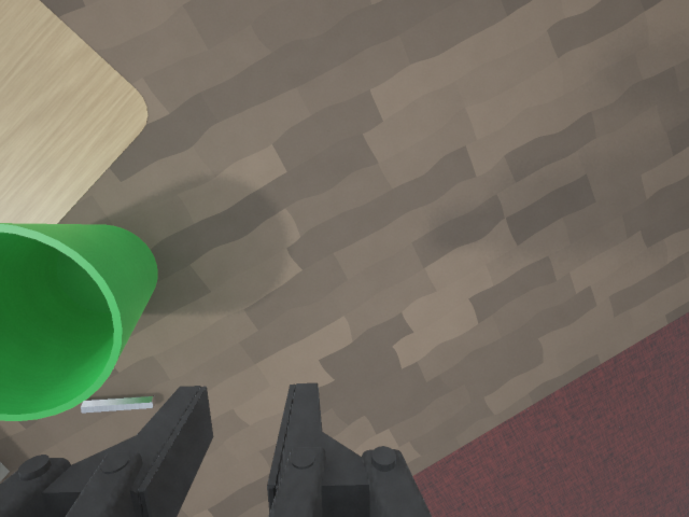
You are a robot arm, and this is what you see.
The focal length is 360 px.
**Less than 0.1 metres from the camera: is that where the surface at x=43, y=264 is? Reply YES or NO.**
NO

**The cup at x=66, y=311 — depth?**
0.21 metres

